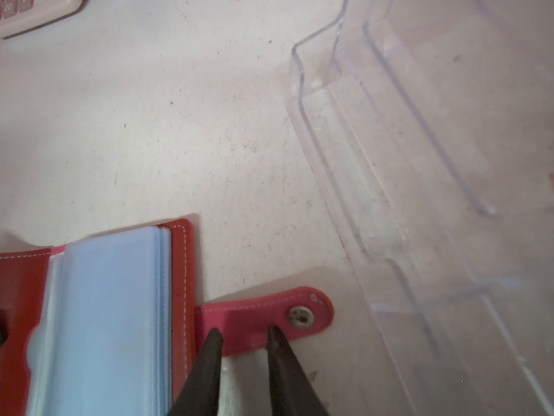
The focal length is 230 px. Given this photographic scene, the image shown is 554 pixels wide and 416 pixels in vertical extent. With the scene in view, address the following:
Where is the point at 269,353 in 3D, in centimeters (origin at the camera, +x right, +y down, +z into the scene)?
(-0.4, 5.4, 9.3)

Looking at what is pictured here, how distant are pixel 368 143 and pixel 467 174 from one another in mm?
39

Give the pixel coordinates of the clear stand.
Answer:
[373, 173]

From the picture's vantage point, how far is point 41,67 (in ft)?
0.584

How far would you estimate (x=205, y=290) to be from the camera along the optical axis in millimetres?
109

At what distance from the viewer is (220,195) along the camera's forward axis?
0.394ft

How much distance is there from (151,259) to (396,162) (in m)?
0.122

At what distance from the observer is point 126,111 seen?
0.146m

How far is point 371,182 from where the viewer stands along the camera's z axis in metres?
0.112

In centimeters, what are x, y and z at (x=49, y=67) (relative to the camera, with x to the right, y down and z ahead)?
(-19.9, -11.5, 17.6)

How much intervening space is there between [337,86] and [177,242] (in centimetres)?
11.1

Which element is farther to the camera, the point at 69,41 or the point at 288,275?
the point at 69,41

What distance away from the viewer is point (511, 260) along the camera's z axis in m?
0.098

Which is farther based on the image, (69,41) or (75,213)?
(69,41)

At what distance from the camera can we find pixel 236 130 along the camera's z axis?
0.129 m

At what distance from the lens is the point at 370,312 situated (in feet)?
0.325

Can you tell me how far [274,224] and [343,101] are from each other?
0.223ft

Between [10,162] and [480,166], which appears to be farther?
[10,162]
